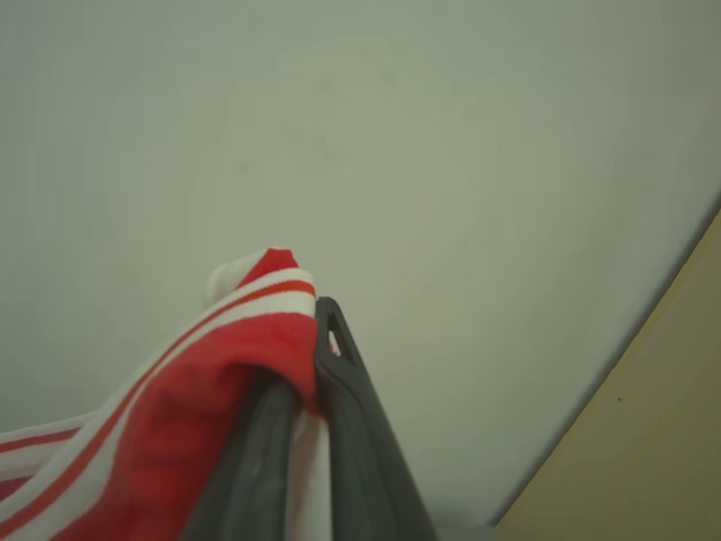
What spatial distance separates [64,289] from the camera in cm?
35.8

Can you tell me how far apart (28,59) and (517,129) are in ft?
1.701

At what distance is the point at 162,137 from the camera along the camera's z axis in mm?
341

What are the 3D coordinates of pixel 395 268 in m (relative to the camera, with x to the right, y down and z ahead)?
(0.048, -0.002, 0.514)

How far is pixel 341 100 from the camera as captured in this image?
41.7 cm

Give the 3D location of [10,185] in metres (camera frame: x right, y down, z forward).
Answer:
(-0.312, -0.078, 0.298)

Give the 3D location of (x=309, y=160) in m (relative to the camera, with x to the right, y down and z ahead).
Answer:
(-0.059, -0.125, 0.425)

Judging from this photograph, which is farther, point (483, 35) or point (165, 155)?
point (483, 35)

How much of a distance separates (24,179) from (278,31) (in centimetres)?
27.5

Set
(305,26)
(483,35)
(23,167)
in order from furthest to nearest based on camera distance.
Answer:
(483,35) > (305,26) > (23,167)

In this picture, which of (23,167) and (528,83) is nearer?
(23,167)

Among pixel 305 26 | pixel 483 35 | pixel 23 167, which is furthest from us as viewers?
pixel 483 35

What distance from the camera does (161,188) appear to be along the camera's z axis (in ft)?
1.192

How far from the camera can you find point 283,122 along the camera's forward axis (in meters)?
0.400

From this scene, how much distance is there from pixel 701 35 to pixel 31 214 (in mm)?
844

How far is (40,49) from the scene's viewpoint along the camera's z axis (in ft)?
0.913

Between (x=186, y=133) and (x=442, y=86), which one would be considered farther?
(x=442, y=86)

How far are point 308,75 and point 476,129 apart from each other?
0.712 feet

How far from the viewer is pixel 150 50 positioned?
1.018 ft

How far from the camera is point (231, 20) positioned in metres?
0.338

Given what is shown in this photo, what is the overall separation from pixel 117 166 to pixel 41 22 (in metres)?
0.119

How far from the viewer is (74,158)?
313mm

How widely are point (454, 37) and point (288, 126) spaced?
0.704 feet
